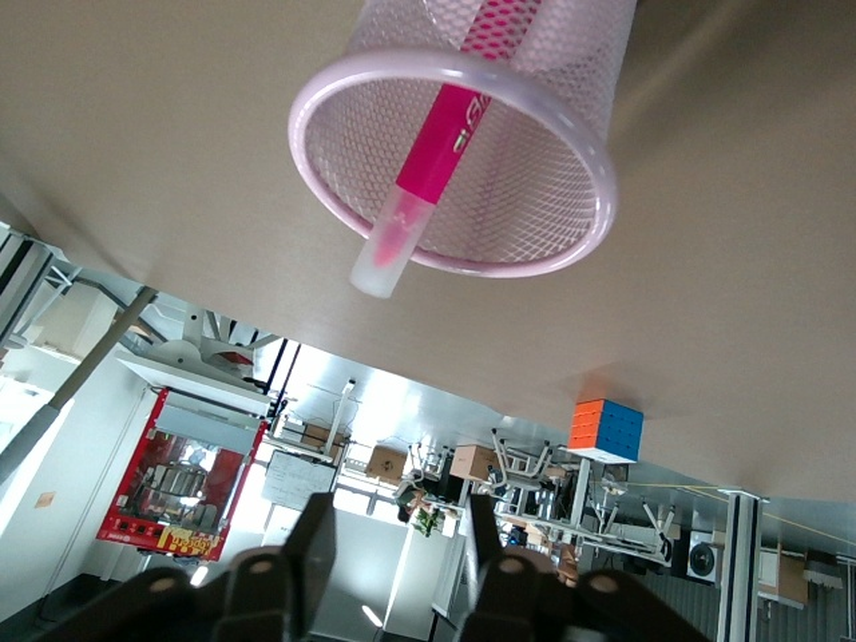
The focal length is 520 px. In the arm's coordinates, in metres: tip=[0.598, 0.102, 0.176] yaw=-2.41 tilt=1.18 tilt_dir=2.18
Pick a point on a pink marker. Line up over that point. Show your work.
Pink marker: pixel (435, 166)
Where the gripper would land: (520, 84)
Offset right in the picture ~ -0.014 m
Offset up in the picture ~ 0.052 m (measured parallel to the ground, though from here the point appears below the landing spot)
Picture right, in the arm's axes = (cos(yaw), sin(yaw)) = (cos(-2.41), sin(-2.41)) = (-0.744, -0.668)
Picture up, in the arm's axes = (-sin(yaw), cos(yaw)) = (0.668, -0.744)
Move = offset right * picture right + offset up * picture up = -0.014 * (-0.744, -0.668) + 0.052 * (0.668, -0.744) = (0.045, -0.029) m
Goal = tip + move = (0.598, 0.102) + (0.045, -0.029) = (0.643, 0.073) m
Length of the move = sqrt(0.045**2 + (-0.029)**2) = 0.054 m
Lined up to begin with (within 0.02 m)? 0.054 >= 0.02, so no
